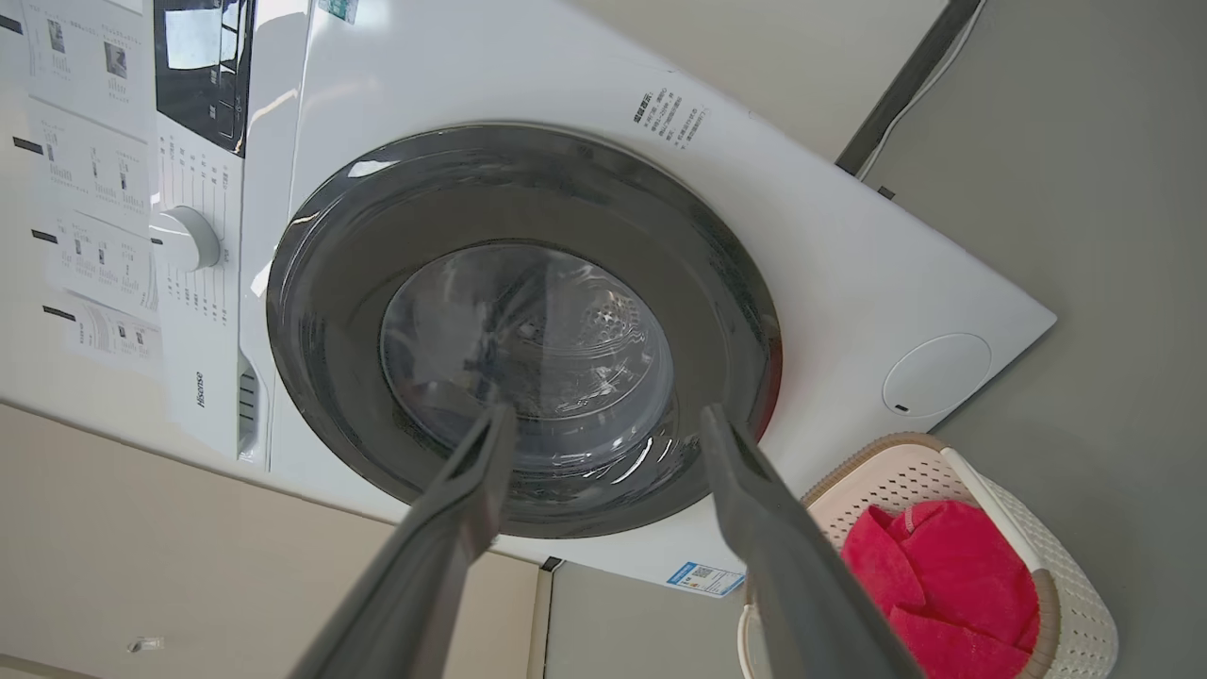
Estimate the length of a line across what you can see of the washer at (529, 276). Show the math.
True span ≈ 79.8 cm
Edge pixels: (160, 176), (966, 396)
Span in the image = √((966 - 160)² + (396 - 176)²) = 835 px
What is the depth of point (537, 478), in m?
0.560
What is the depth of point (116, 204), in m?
0.843
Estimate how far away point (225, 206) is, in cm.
38.9
